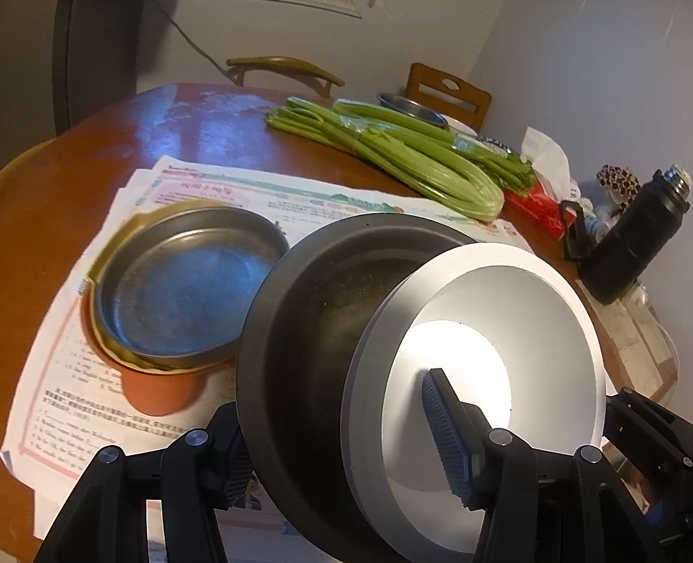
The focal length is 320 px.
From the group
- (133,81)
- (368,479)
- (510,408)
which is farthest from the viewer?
(133,81)

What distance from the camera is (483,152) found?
1.569 ft

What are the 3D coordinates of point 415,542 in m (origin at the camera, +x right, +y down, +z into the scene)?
(0.018, 0.070, 0.063)

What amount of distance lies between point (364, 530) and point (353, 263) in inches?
3.72

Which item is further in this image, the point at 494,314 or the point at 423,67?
the point at 423,67

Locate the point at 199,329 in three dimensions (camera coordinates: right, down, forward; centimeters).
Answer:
(-9.2, 3.0, 18.4)

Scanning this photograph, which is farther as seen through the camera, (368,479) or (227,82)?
(227,82)

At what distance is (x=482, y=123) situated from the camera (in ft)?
4.109

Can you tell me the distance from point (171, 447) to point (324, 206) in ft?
1.036

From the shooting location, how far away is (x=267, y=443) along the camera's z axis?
3.16 inches

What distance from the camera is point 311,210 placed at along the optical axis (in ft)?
1.128

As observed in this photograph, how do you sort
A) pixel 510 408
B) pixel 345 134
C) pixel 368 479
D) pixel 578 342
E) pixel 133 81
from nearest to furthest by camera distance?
pixel 368 479, pixel 578 342, pixel 510 408, pixel 345 134, pixel 133 81

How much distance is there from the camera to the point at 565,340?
108 millimetres

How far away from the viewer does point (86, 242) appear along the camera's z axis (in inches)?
8.82

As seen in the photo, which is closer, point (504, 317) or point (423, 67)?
point (504, 317)

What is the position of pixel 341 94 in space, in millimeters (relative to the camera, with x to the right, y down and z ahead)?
(-26, -852, 1277)

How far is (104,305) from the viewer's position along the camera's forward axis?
6.47 inches

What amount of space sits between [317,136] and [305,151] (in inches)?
1.94

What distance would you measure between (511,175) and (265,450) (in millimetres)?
527

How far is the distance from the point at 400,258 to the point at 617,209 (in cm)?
89.6

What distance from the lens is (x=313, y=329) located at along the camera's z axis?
11.2 centimetres

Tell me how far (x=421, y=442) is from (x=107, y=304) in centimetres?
20.4

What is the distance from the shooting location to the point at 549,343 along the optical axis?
115 mm
